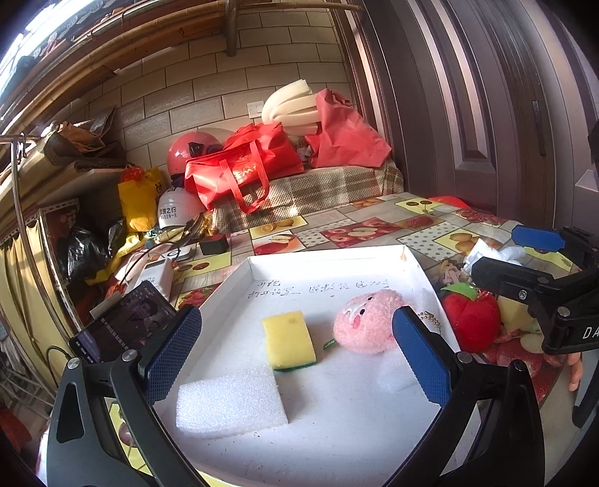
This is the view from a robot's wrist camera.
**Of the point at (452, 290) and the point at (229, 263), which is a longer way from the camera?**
the point at (229, 263)

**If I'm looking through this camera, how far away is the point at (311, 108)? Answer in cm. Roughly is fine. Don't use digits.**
seventy-nine centimetres

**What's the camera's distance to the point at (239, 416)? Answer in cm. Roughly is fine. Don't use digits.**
thirteen centimetres

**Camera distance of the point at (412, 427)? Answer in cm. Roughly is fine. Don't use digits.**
eleven centimetres

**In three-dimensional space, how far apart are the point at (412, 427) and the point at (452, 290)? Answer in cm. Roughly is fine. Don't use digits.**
thirteen centimetres

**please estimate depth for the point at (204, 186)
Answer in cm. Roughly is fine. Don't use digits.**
seventy-three centimetres

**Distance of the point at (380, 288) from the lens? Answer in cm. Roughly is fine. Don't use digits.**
twenty-nine centimetres

